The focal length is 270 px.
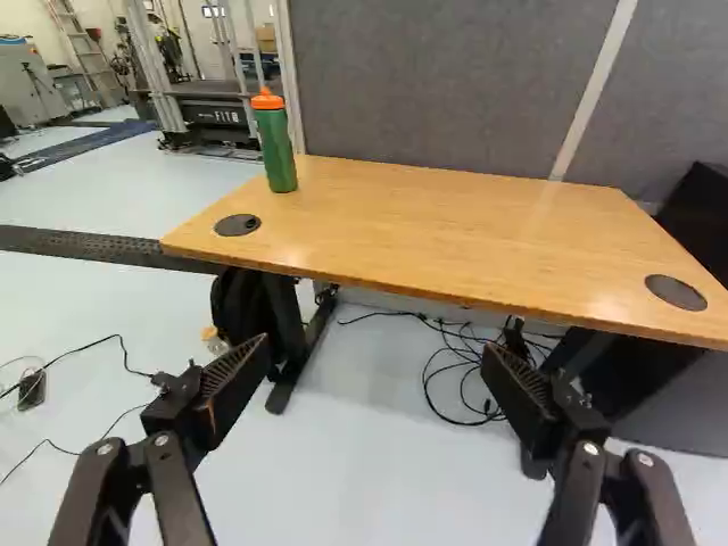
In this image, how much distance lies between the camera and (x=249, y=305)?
96.3 cm

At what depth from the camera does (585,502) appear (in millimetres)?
85

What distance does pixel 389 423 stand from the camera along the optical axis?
3.158ft

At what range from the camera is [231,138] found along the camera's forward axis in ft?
9.304

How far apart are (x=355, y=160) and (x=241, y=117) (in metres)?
2.477

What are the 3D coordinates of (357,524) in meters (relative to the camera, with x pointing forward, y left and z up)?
(0.755, 0.043, -0.678)

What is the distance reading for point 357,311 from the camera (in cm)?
136.2

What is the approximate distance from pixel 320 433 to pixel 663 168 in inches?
54.58

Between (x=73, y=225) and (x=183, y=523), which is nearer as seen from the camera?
(x=183, y=523)

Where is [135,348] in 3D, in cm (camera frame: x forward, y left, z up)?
(117.5, 104.0, -27.9)

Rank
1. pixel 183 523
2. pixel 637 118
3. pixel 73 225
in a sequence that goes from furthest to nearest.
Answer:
pixel 73 225, pixel 637 118, pixel 183 523

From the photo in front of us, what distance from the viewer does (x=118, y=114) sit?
471.8cm

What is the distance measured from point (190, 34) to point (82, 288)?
21.130 ft

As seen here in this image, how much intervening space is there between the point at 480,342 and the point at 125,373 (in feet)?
4.892

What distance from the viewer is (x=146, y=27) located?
92.53 inches

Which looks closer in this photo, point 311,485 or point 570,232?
point 570,232

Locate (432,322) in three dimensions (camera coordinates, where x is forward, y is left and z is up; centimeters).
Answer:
(130.0, -28.5, -18.0)

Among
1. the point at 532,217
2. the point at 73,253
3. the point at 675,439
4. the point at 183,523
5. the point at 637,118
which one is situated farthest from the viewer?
the point at 73,253

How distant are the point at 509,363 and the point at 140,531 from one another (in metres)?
1.130

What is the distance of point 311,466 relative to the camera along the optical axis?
86.0 centimetres

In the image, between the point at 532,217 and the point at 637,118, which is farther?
the point at 637,118

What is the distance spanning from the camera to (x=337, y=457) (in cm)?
88.1

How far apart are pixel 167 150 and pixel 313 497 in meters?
4.006
